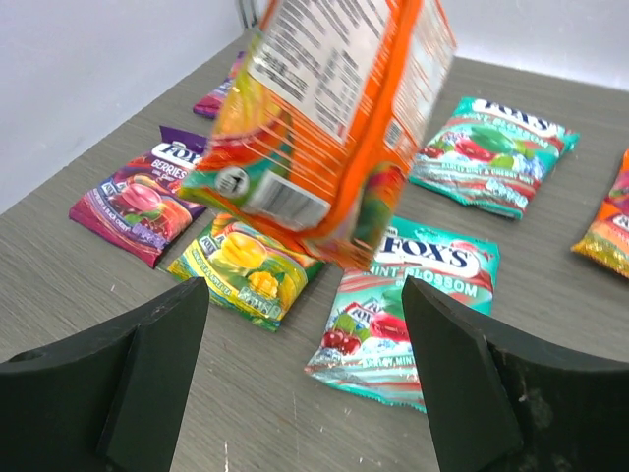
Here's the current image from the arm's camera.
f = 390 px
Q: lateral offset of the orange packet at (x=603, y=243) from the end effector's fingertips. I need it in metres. right: 0.255 metres
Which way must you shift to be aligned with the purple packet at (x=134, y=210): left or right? left
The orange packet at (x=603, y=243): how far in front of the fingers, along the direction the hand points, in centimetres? 12.6 centimetres
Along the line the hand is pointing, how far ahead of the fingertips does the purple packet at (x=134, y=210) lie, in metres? 0.212 metres
